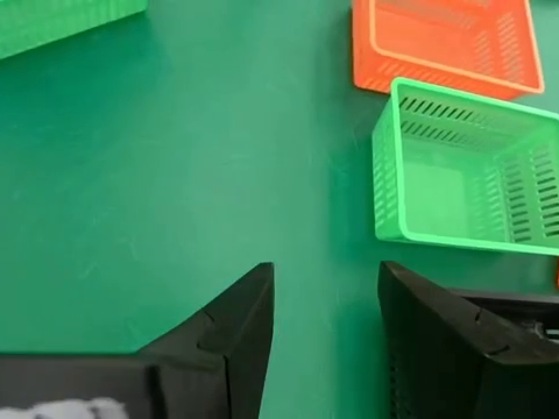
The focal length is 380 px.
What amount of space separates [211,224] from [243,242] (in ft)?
0.081

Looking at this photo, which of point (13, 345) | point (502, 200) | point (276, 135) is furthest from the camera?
point (502, 200)

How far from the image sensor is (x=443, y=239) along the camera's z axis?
22.1 cm

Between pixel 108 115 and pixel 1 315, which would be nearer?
pixel 1 315

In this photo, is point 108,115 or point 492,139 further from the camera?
point 492,139

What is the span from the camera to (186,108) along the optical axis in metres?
0.269

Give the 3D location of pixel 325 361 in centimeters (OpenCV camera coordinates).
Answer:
(3.0, 9.9, 24.5)

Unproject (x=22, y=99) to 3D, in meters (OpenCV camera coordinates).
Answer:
(-0.163, -0.070, 0.242)

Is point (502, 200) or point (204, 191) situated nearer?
point (204, 191)

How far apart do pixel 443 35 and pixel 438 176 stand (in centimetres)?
14.2

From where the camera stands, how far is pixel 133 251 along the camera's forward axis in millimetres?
234

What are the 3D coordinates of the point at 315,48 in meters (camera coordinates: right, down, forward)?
(0.030, -0.133, 0.311)

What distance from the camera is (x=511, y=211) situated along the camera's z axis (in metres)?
0.301

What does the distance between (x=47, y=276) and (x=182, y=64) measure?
0.168 m

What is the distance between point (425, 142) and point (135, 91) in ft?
0.732

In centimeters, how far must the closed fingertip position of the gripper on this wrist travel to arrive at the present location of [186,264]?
15.1

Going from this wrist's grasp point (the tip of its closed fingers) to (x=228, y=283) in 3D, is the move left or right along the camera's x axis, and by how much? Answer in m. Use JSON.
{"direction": "left", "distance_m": 0.046}

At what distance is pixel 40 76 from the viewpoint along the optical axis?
0.249 meters

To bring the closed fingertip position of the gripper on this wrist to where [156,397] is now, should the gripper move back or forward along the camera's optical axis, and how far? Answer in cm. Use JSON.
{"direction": "back", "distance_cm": 7.3}

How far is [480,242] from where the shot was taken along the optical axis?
0.226 metres

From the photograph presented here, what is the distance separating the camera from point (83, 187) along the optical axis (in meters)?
0.237

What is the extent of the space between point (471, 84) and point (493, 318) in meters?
0.262

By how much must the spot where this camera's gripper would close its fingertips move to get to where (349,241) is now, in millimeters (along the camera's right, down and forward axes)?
(37, 4, 163)

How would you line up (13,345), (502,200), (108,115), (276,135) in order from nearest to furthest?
(13,345), (108,115), (276,135), (502,200)

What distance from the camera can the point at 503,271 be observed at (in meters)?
0.297

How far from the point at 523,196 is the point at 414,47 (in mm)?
157

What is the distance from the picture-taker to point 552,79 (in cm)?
37.6
